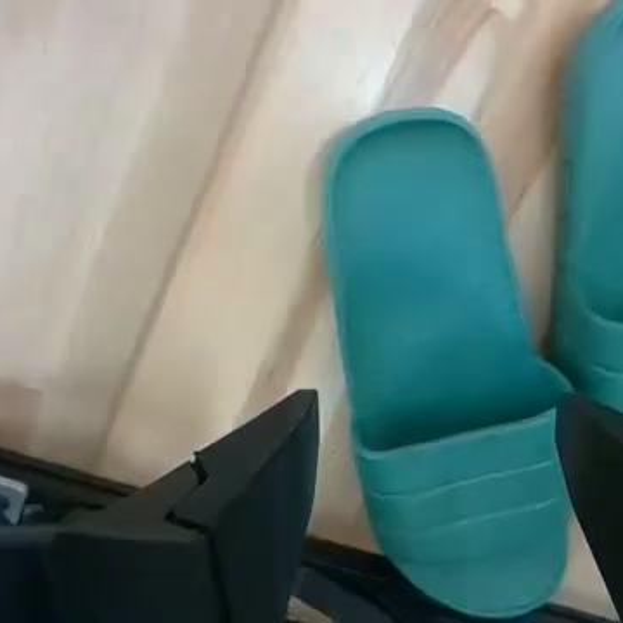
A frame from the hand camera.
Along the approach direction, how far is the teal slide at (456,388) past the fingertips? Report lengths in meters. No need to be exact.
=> 0.15
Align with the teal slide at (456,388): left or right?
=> right
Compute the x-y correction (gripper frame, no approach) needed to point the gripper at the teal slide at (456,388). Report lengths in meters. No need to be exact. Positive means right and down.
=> (0.02, 0.07)
